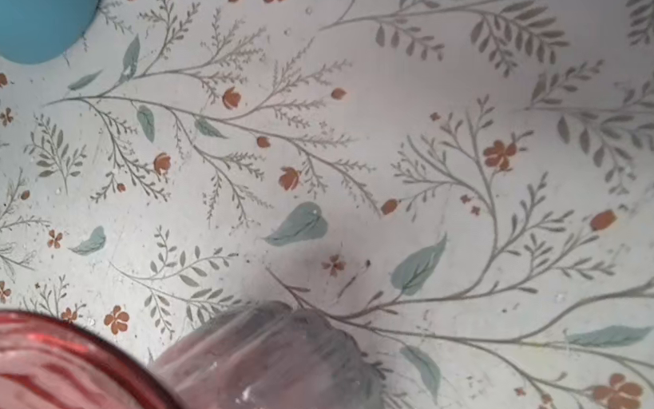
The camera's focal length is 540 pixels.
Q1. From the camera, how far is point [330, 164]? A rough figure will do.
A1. Close to 296mm.

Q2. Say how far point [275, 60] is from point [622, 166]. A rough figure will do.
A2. About 163mm, straight-line.

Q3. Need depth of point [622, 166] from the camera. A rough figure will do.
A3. I'd say 278mm.

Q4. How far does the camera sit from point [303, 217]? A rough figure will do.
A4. I'd say 295mm.

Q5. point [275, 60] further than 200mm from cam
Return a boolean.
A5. true

